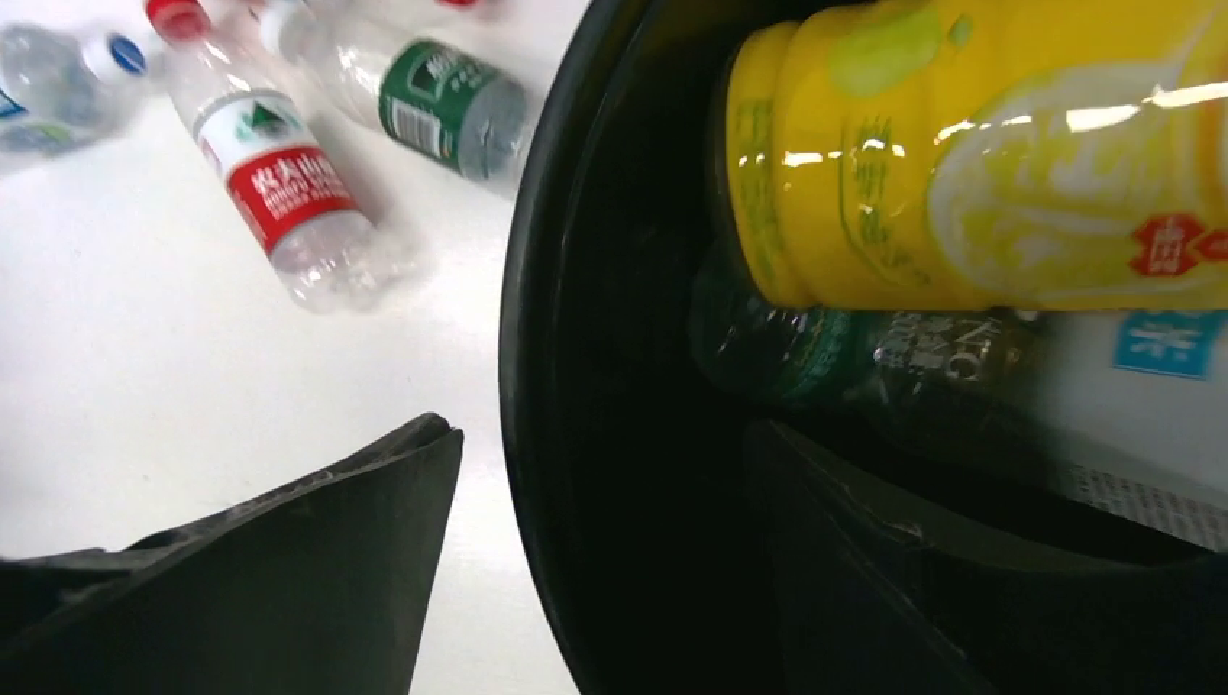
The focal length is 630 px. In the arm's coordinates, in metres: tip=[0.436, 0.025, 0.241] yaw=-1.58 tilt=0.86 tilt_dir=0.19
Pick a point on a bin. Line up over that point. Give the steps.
Bin: at (791, 549)
Spot straight below the gripper: (689, 360)
Gap right in the picture ~ 0.042 m
Gap up in the picture ~ -0.017 m
Picture right, in the arm's axes = (cos(yaw), sin(yaw)) = (cos(-1.58), sin(-1.58)) = (-0.009, -1.000)
Picture up, in the arm's axes = (-sin(yaw), cos(yaw)) = (1.000, -0.009)
Move = gap right * picture right + gap up * picture up = 0.042 * (-0.009, -1.000) + (-0.017) * (1.000, -0.009) = (-0.017, -0.042) m
New position = tip + move = (0.436, 0.025) + (-0.017, -0.042) = (0.419, -0.017) m
Distance to move = sqrt((-0.017)**2 + (-0.042)**2) = 0.045 m
Already lined up (within 0.02 m)? 0.045 >= 0.02, so no
